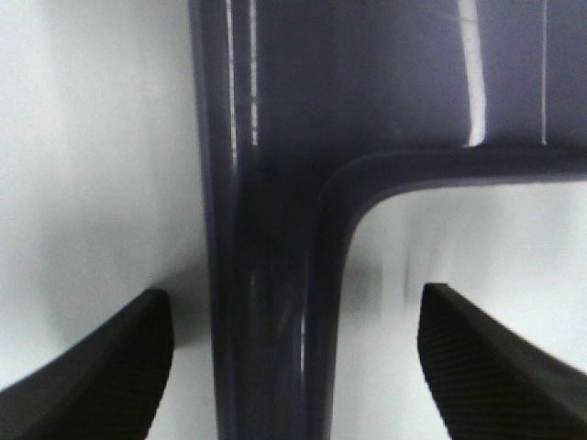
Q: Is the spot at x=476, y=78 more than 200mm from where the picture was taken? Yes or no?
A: No
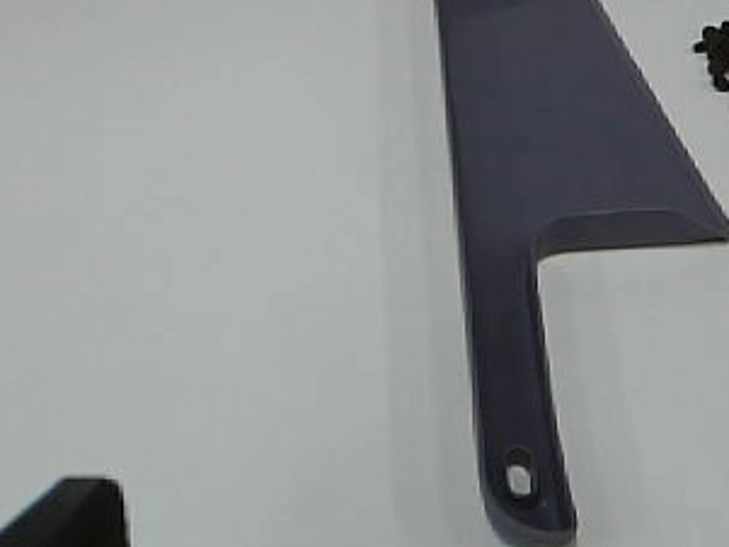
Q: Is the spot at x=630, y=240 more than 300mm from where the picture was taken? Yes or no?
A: Yes
